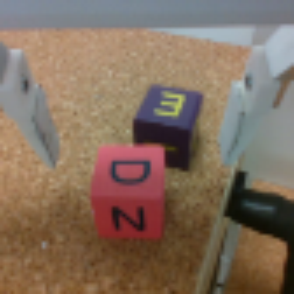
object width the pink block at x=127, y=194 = 1.3 inches
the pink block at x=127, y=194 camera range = 6.7 inches
